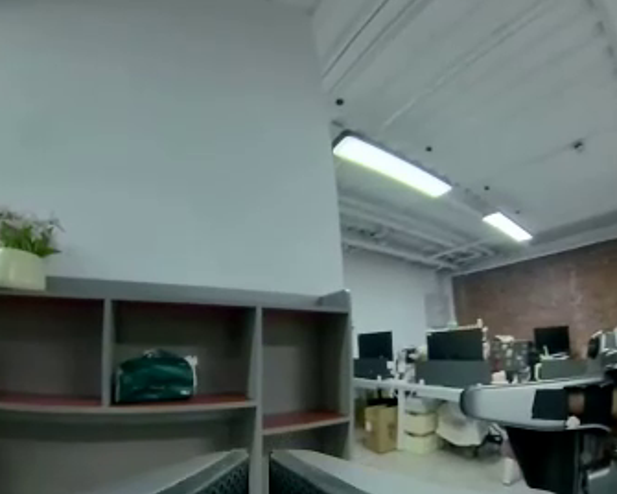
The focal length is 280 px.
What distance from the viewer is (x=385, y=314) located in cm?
433.5

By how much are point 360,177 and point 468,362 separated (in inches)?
82.89

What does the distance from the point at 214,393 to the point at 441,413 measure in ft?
9.92

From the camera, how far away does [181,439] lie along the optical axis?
1.631ft

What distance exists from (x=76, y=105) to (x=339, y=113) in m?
1.93

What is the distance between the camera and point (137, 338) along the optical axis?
1.720 feet

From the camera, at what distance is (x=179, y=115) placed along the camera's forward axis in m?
0.78

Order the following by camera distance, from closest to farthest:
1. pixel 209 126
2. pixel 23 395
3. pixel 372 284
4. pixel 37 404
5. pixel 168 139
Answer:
pixel 37 404 → pixel 23 395 → pixel 168 139 → pixel 209 126 → pixel 372 284

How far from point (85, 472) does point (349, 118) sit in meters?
2.59

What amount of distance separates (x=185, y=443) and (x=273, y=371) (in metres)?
0.29

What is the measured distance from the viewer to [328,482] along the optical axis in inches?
2.58

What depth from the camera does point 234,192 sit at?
0.79 metres

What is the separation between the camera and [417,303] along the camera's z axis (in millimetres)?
4824

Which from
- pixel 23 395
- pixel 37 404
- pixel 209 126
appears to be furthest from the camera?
pixel 209 126

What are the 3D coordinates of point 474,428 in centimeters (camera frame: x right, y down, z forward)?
(174.1, 166.6, 226.7)

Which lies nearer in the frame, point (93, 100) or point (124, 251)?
point (124, 251)

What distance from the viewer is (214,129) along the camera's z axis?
2.707 ft

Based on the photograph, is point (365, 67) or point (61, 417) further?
point (365, 67)

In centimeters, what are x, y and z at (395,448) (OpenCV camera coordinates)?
(103.4, 208.3, 249.2)

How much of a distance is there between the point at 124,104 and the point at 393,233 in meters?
4.01

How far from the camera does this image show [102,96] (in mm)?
667

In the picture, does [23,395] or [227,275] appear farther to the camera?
[227,275]

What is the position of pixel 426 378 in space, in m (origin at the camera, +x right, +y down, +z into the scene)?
(1.268, 1.289, 2.630)
